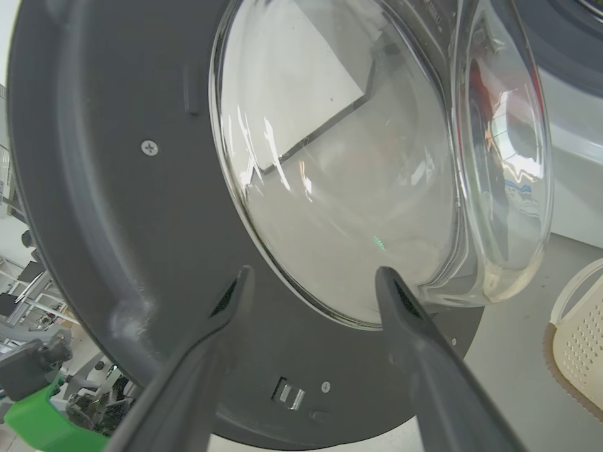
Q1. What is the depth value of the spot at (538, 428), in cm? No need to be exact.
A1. 45 centimeters

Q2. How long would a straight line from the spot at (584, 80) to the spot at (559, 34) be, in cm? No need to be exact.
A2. 6 centimeters

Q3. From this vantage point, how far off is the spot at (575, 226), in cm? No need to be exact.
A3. 53 centimeters

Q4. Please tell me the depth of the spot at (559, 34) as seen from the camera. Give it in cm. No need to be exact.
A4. 33 centimeters

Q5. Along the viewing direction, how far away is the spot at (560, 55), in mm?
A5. 340 millimeters

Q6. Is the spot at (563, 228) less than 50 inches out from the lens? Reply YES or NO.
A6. YES

